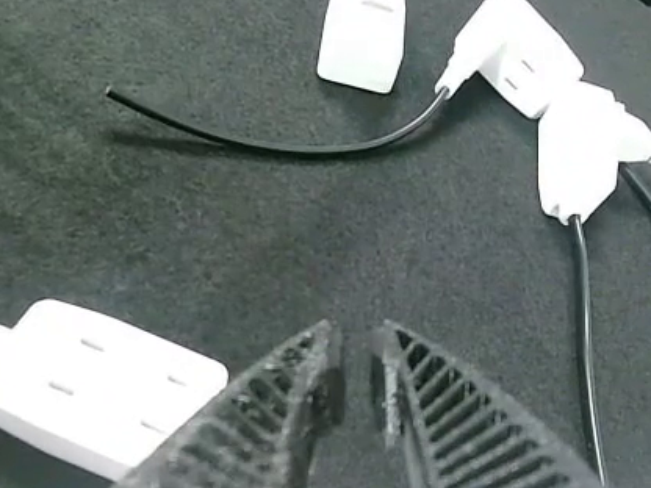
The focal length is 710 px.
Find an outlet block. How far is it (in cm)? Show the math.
Pixel: (83, 380)
Edges: (59, 457), (117, 319)
Span in pixels = √((117 − 59)² + (457 − 319)²) = 150 px
Actual span ≈ 3.3 cm
Depth = focal length × actual span ÷ span in pixels = 710 × 3.3 ÷ 150 = 15.6 cm
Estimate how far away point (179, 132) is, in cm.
23.1
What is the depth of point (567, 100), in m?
0.279
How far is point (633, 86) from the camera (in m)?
0.344
